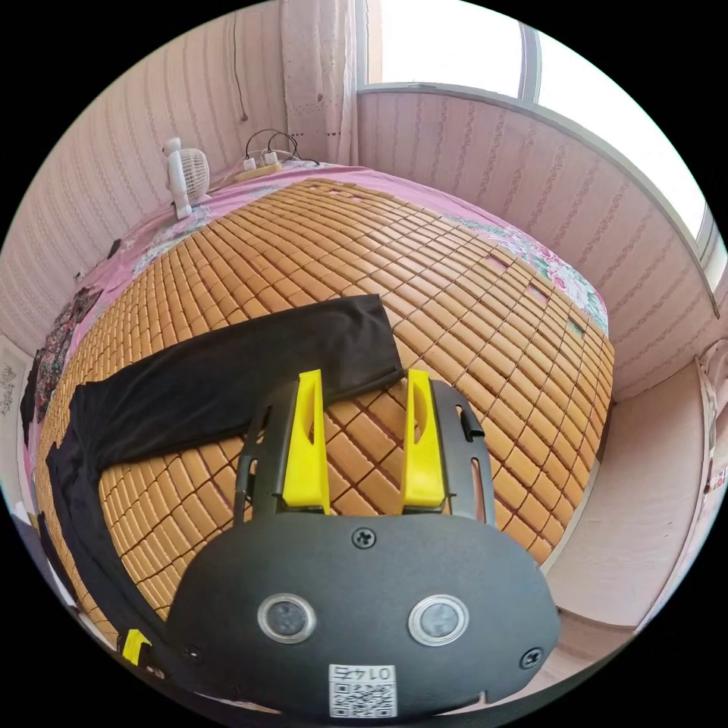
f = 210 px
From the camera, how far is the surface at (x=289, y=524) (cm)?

4.5 cm

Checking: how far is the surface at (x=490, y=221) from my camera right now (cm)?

41.6 cm

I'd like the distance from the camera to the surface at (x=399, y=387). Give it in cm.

18.7 cm

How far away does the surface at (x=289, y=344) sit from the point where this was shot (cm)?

19.9 cm

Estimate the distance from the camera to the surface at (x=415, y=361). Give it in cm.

19.1 cm

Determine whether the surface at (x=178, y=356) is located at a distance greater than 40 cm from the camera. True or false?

false

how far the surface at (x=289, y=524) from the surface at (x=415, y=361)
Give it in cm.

16.7 cm

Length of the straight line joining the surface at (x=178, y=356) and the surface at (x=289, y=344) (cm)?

13.9 cm

